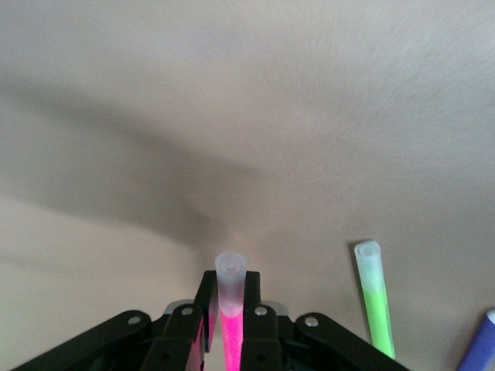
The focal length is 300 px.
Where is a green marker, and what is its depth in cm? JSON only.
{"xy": [374, 301], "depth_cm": 21.1}
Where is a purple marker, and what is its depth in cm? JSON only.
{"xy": [479, 348], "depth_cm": 22.3}
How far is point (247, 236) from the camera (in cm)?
19.4
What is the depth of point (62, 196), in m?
0.18
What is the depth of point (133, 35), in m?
0.14
